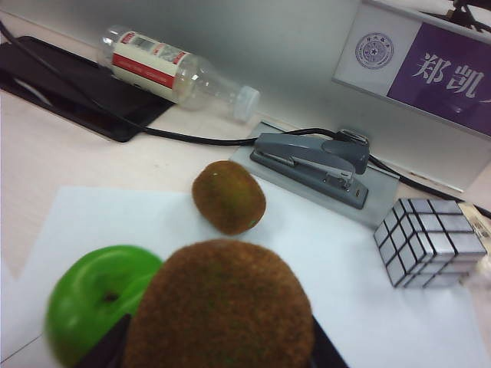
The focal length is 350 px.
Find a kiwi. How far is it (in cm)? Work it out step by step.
Position in the image: (225, 306)
Edges: (140, 303), (308, 303)
Span in pixels = 308 - 140 = 168 px
Actual span ≈ 4.1 cm
Depth = focal length × actual span / span in pixels = 350 × 4.1 / 168 = 8.5 cm
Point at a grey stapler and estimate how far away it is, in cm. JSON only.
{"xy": [324, 165], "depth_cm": 36.4}
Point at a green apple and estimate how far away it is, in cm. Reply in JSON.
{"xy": [101, 289], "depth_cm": 20.6}
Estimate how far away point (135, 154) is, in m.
0.383
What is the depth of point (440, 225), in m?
0.298
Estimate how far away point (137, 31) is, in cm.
47.7
